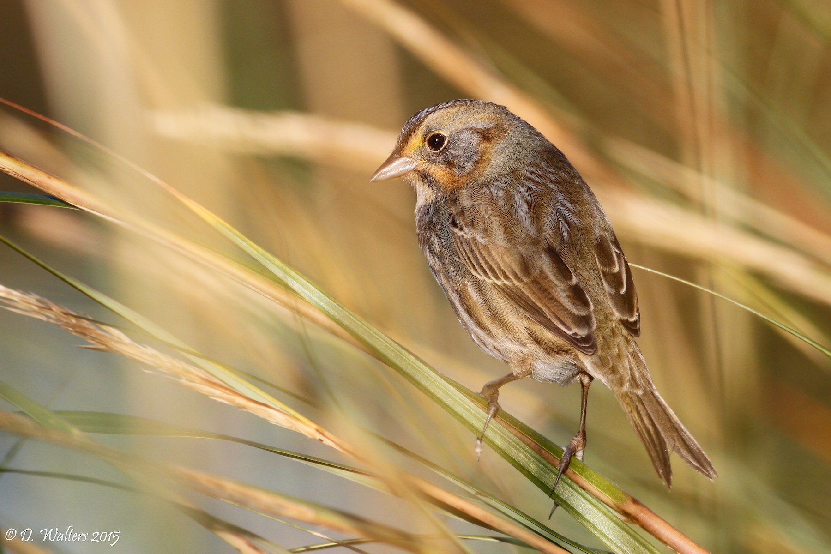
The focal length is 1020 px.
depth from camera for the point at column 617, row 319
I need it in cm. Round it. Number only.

23

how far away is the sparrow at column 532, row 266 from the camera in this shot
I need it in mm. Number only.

235

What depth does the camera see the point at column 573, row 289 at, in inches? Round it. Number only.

9

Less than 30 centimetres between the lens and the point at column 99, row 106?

yes

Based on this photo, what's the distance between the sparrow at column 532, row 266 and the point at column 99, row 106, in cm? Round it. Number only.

11

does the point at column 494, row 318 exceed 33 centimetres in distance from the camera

no

